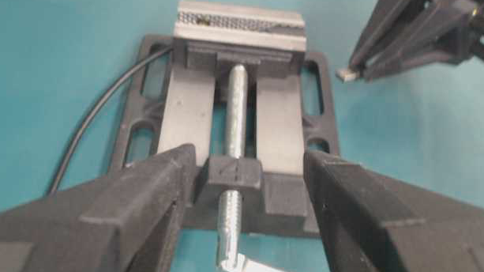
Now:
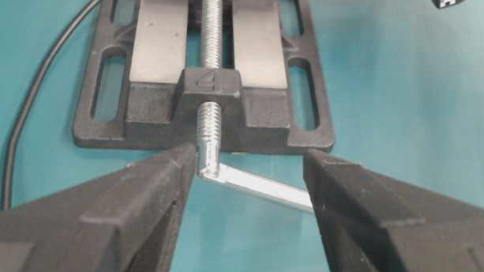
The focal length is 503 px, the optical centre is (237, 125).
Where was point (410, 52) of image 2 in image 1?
[426, 135]
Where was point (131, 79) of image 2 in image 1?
hidden
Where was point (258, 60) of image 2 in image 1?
[279, 144]
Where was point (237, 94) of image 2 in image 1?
[257, 185]
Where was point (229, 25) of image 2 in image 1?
[253, 103]
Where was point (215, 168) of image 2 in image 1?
[233, 260]
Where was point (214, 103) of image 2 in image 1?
[235, 193]
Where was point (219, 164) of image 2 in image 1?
[238, 255]
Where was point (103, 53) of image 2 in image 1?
[132, 127]
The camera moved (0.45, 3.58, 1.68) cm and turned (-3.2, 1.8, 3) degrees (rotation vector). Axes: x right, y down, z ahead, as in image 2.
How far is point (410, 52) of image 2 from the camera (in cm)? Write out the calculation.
Same point in image 1: (426, 135)
Lens distortion: small
With the camera's turn undone = (426, 135) rotated by (3.2, -1.8, -3) degrees = (408, 98)
Disparity in y = 98 − 52 = 46 px
Pixels from centre = 98 − 125 = -27 px
Depth = (focal length × move down − pixels from centre × move ahead) ÷ disparity = (503 × 3.58 − (-27) × 1.68) ÷ 46 = (1800.74 − (-45.36)) ÷ 46 = 1846.1 ÷ 46 = 40.1 cm
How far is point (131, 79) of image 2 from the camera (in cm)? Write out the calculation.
Same point in image 1: hidden, so can't triangulate
Depth ≈ 31.5 cm
